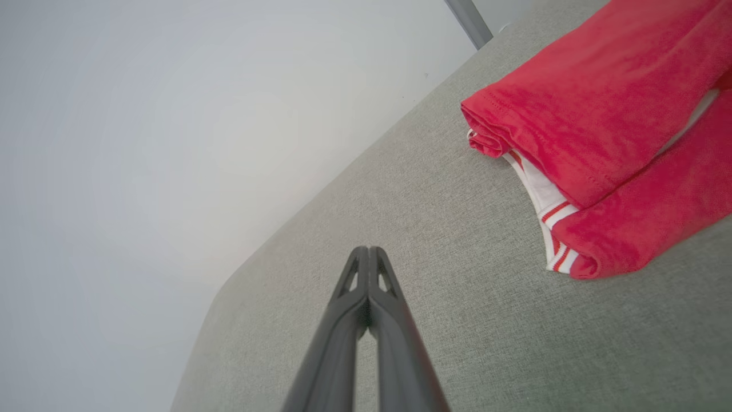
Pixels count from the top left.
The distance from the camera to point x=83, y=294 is 24.8 inches.
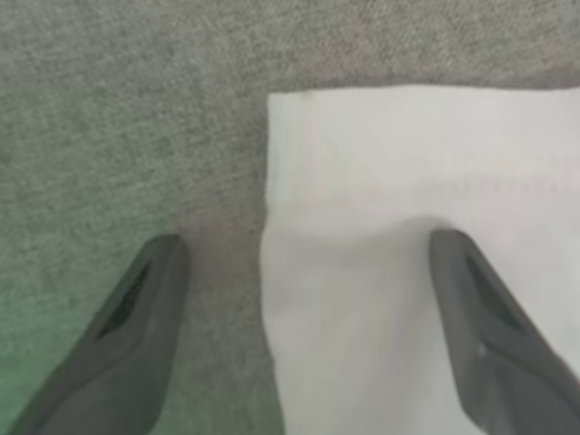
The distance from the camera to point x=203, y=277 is 4.3 inches.
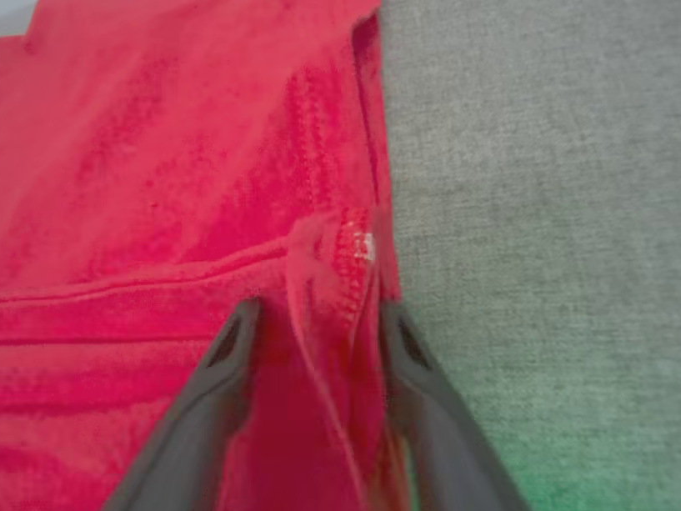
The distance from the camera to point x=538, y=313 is 3.8 inches.
